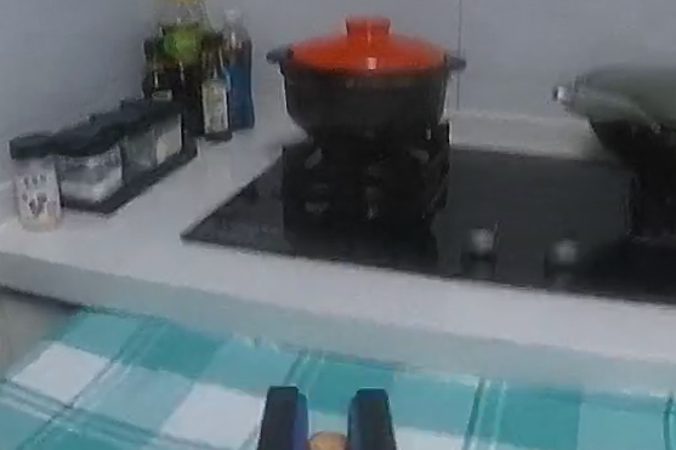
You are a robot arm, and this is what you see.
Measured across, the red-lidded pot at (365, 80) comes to 8 inches.
